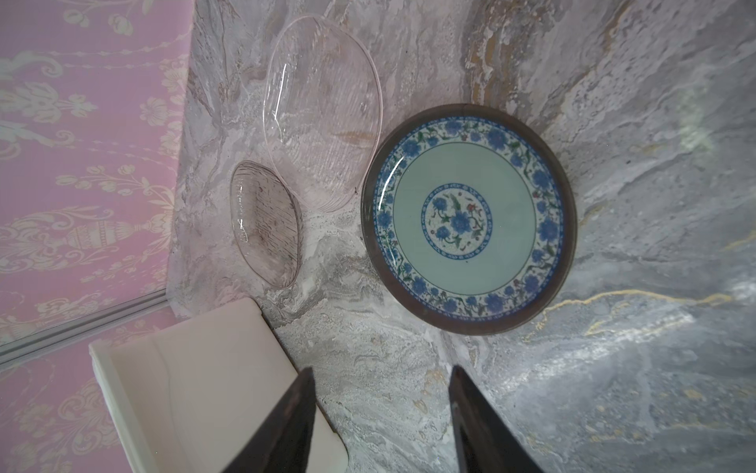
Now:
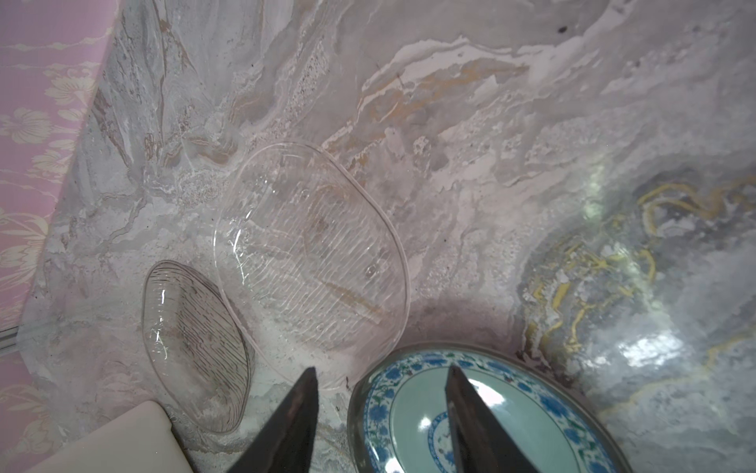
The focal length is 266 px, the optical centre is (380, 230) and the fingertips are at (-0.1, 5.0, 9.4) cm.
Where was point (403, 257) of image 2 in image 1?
[380, 82]
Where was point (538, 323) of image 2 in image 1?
[480, 83]
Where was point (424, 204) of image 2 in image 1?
[388, 30]
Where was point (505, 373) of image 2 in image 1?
[459, 130]
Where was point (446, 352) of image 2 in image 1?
[416, 134]
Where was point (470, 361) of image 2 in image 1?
[435, 135]
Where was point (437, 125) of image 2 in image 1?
out of view
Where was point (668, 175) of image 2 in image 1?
out of view
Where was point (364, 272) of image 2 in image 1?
[360, 110]
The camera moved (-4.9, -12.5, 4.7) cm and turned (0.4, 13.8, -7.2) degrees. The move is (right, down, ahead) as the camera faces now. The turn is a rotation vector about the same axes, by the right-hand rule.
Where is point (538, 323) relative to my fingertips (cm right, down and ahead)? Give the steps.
Match in image 1: (480, 83)
Lens distortion: small, but non-square pixels can throw off triangulation
Depth ≈ 13.5 cm
Right of the camera ≈ 8.0 cm
Down from the camera ≈ 4.4 cm
From the fingertips = (right, down, depth) − fingertips = (8.0, 4.4, 13.5) − (-0.1, 5.0, 9.4) = (8.1, -0.6, 4.1) cm
Would the fingertips close on that exact spot? no
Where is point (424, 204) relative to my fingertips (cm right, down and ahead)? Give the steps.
Match in image 1: (388, 30)
Lens distortion: small, but non-square pixels can throw off triangulation
Depth ≈ 15.0 cm
Right of the camera = (x − centre x) × depth / focal length = (424 − 380) × 15.0 / 266 = 2.5 cm
Down from the camera = (y − centre y) × depth / focal length = (204 − 230) × 15.0 / 266 = -1.5 cm
From the fingertips = (right, down, depth) − fingertips = (2.5, -1.5, 15.0) − (-0.1, 5.0, 9.4) = (2.6, -6.5, 5.6) cm
Would the fingertips close on that exact spot? no
